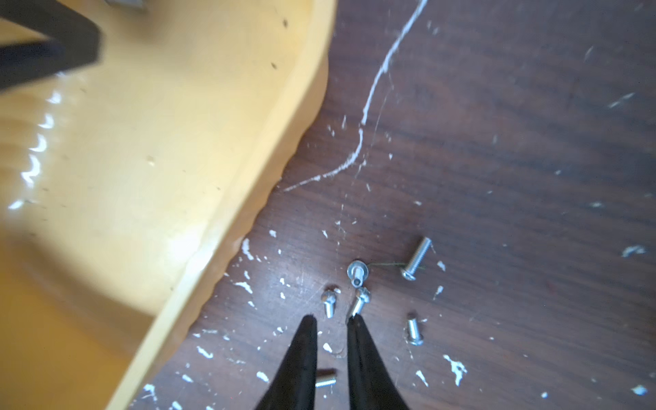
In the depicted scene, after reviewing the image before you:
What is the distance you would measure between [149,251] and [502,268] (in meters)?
0.207

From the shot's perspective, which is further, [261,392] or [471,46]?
[261,392]

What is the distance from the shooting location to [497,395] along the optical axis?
13.1cm

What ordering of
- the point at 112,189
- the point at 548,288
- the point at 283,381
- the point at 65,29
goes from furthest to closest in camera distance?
the point at 112,189 → the point at 548,288 → the point at 65,29 → the point at 283,381

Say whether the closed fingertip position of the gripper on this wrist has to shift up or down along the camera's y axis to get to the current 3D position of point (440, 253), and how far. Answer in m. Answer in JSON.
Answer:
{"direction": "up", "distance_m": 0.024}

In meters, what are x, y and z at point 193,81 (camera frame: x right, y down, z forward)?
(-0.076, -0.063, 0.130)

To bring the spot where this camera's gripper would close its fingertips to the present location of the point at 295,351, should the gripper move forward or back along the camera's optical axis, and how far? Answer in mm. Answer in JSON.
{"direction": "back", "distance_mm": 20}

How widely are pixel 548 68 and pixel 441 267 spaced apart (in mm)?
106

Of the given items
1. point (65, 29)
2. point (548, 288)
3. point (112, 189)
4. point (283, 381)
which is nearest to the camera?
point (283, 381)

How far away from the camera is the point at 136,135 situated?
137mm

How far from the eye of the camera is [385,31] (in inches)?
4.66

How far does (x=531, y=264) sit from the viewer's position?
0.401ft

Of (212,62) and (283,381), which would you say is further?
(212,62)

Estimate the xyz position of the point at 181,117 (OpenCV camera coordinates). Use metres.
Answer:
(-0.084, -0.045, 0.133)

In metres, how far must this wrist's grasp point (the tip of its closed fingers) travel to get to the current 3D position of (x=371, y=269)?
0.046

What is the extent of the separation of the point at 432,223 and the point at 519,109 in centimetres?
6.8

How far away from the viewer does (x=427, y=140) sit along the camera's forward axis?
121 mm

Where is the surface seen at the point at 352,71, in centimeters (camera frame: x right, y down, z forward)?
(1.3, -6.4, 12.2)

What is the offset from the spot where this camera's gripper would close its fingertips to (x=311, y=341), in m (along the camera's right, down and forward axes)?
(-0.006, -0.004, -0.013)

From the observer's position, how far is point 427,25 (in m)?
0.116

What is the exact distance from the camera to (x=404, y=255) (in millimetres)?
129

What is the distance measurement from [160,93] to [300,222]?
4.22 inches

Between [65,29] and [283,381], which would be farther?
[65,29]

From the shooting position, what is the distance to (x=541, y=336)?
0.411ft

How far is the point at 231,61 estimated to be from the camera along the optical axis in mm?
127

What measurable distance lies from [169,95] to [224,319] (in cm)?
13.0

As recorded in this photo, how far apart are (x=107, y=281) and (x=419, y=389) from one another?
206 mm
